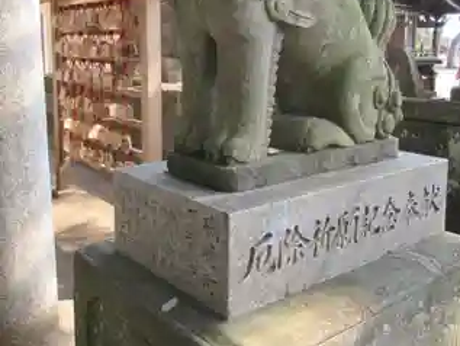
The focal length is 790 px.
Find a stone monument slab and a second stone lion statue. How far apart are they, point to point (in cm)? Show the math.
Stone monument slab: pixel (274, 228), depth ≈ 184.2 cm
Second stone lion statue: pixel (266, 5), depth ≈ 191.1 cm
Offset across the image ≈ 52.9 cm
Depth offset = 191.1 − 184.2 = 6.9 cm
Straight-line distance = √(offset across the image² + depth offset²) = √(52.9² + 6.9²) = 53.3 cm
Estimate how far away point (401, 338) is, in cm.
198.5
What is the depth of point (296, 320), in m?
1.814
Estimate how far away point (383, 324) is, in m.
1.926
